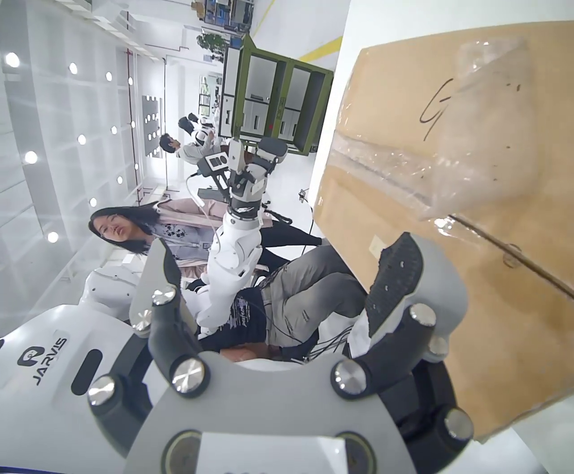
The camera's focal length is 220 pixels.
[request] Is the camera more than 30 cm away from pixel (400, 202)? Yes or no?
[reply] no
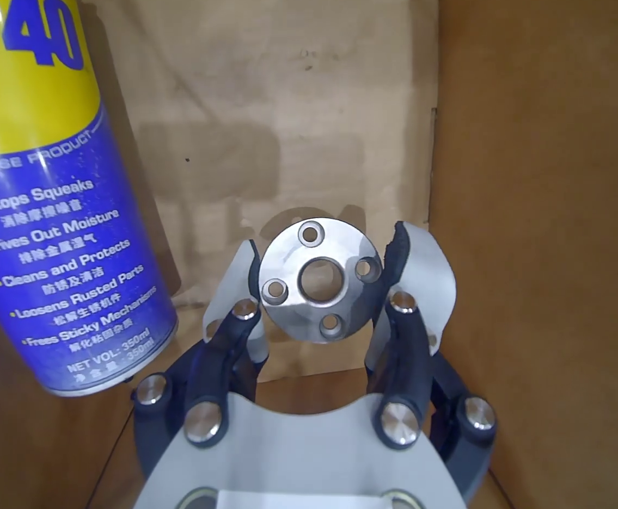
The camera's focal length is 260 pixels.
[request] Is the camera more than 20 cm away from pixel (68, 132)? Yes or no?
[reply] no
